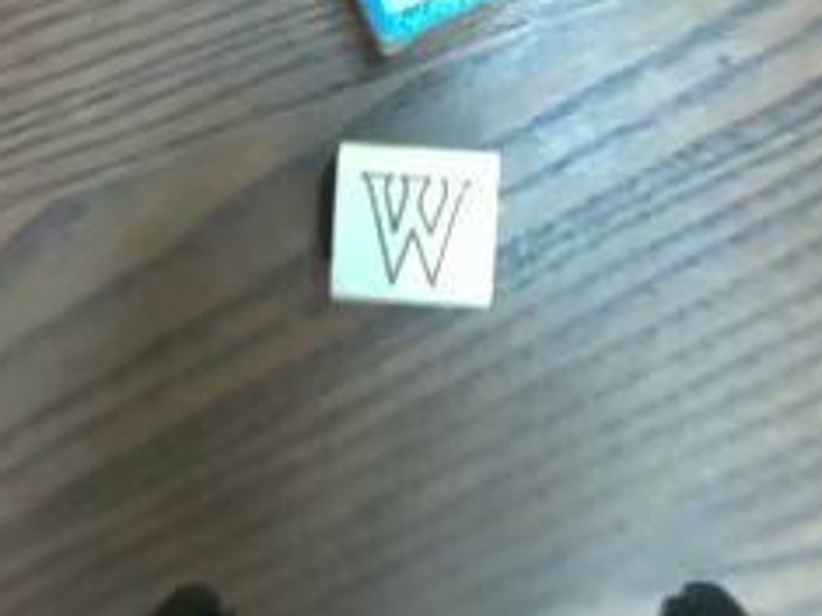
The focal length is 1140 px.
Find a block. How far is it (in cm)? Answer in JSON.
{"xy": [414, 194], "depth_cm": 20.9}
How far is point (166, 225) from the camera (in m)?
0.239
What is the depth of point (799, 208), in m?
0.242
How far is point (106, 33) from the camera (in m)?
0.237
